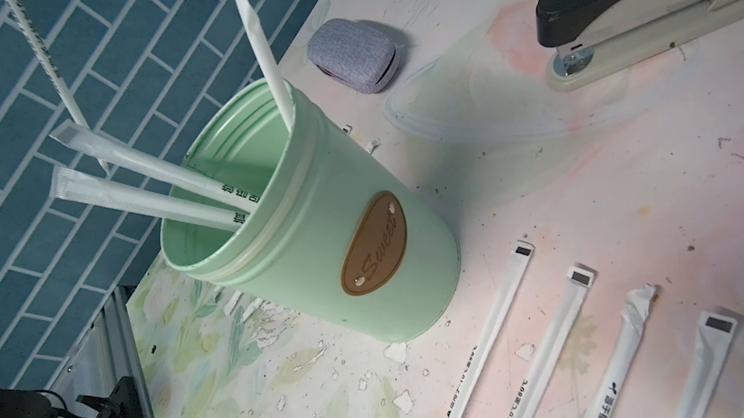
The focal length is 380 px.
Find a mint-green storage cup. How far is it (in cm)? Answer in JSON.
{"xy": [321, 184], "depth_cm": 17.9}
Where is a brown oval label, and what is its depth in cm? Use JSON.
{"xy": [378, 248], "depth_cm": 21.4}
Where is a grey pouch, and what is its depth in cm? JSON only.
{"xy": [355, 54], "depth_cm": 41.8}
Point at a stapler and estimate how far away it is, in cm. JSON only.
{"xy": [624, 12], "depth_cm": 24.1}
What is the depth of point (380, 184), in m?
0.22
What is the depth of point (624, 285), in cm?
22.2
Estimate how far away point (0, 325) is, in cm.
55.9
